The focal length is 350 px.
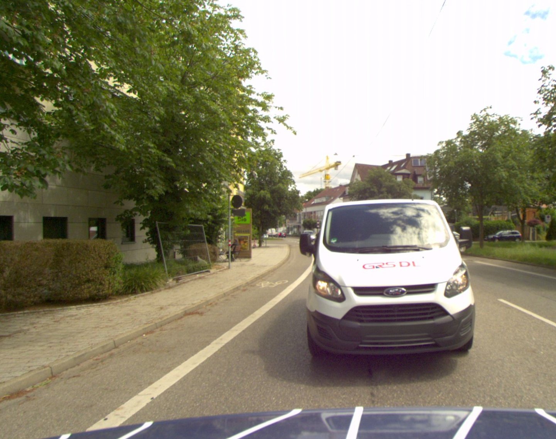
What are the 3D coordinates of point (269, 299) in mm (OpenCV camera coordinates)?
(-207, 2061, 9232)

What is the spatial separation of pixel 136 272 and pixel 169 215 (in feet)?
6.64

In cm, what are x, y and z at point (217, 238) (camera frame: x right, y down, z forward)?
(-282, 93, 1781)

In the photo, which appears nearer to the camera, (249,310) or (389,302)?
(389,302)

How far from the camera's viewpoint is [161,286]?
10.9m

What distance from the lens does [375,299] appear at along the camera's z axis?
10.7ft

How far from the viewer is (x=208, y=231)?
57.5ft

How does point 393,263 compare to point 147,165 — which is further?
point 147,165

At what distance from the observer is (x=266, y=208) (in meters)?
34.0

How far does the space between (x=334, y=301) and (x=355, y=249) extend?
212 centimetres

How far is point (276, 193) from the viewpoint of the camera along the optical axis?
3539cm

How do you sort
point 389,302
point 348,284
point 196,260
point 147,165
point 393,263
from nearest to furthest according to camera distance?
point 389,302 < point 348,284 < point 393,263 < point 147,165 < point 196,260

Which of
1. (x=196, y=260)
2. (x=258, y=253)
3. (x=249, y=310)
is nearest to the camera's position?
(x=249, y=310)

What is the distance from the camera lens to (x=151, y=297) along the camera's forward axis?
10464 millimetres

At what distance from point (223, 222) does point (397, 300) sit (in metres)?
14.9

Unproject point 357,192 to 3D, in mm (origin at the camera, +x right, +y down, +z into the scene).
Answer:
(9387, -3323, 41531)

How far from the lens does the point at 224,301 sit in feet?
31.3

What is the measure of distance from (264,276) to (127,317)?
20.2 ft

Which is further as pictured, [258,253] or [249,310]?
[258,253]

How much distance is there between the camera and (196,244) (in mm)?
17658

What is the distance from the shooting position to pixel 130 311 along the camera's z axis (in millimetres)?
8874

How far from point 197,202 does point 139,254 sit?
4.74m

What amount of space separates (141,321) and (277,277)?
263 inches
